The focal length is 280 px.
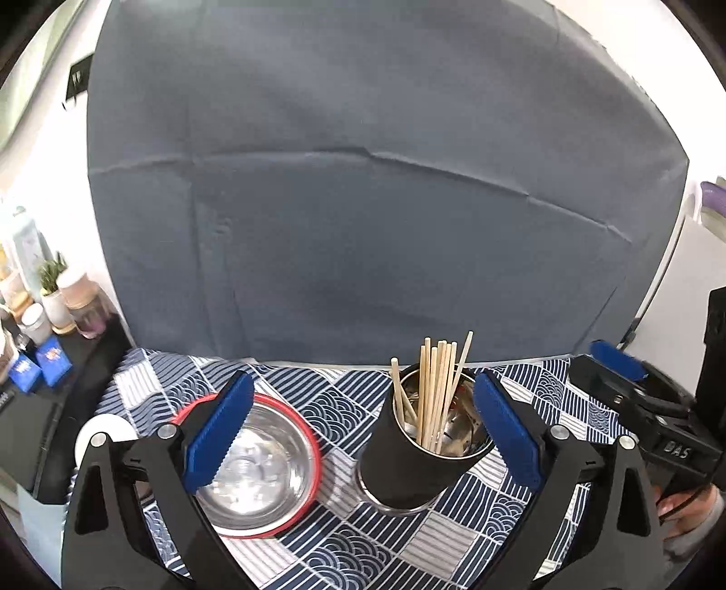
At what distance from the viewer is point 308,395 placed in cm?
38.5

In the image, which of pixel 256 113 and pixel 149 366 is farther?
pixel 149 366

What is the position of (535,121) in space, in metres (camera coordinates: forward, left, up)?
(0.244, -0.213, 0.213)

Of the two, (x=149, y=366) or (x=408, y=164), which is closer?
(x=408, y=164)

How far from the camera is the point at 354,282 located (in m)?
0.349

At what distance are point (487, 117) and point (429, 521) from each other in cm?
47.5

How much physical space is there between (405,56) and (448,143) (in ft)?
0.355

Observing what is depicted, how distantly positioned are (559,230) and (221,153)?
45.4 cm

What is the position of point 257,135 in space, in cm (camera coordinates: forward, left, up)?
(23.5, 10.7, 16.3)

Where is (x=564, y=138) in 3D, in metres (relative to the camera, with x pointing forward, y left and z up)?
(0.255, -0.270, 0.210)

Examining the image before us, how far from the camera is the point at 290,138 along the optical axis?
243mm

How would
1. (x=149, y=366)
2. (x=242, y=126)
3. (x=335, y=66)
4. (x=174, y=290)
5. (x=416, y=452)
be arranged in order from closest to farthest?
(x=416, y=452) < (x=335, y=66) < (x=242, y=126) < (x=174, y=290) < (x=149, y=366)

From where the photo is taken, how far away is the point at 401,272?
0.348m

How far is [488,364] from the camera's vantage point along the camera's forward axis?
1.590 feet

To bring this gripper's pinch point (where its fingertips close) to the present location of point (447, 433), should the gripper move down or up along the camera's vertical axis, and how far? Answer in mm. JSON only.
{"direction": "down", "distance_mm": 107}

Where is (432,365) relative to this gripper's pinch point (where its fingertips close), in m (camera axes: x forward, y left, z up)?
(0.113, -0.064, -0.029)

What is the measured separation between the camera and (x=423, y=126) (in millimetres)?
248

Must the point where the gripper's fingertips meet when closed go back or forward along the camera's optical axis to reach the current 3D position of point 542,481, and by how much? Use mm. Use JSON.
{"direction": "back", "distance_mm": 78}

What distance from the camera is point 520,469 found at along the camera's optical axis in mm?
65

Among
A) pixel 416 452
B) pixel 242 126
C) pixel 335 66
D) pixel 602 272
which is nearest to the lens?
pixel 416 452

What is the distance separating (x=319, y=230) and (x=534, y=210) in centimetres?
28.2

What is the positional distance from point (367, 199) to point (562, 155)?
10.93 inches

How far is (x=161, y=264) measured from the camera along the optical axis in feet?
0.995

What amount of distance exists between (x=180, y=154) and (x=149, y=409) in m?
0.346

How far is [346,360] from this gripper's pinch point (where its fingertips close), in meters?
0.311

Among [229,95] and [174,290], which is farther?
[174,290]

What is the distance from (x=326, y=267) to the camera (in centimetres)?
33.4
